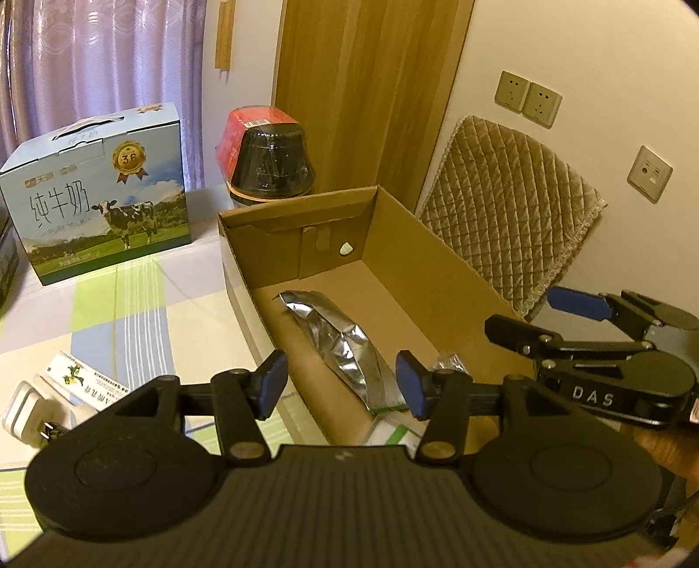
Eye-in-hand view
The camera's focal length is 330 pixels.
Need the camera-distance difference: the quilted chair seen at (x=511, y=227) minus the red lid seen at (x=271, y=162). (in cm) Round it. Digits only. 27
Need the camera-distance difference: point (x=337, y=170) minus the blue milk carton seen at (x=101, y=210). (in cm) Round it. Digits only. 41
Please estimate how far the quilted chair seen at (x=511, y=227) lies from the small green-printed box seen at (x=83, y=380). (in cm) Round it. Digits only. 82
Work out whether point (x=295, y=25) or the open cardboard box seen at (x=441, y=280) is the more distant one. point (x=295, y=25)
Need to know the nearer one: the small green-printed box seen at (x=83, y=380) or point (x=348, y=312). small green-printed box seen at (x=83, y=380)
I wonder if point (x=70, y=277) is further away from the camera than the silver foil pouch seen at (x=345, y=345). Yes
How far away does point (x=288, y=136) sit from the point where this was shot? (in cm) Round it. Digits only. 40
Which one is less deep in the scene, point (x=285, y=53) or point (x=133, y=292)? point (x=133, y=292)
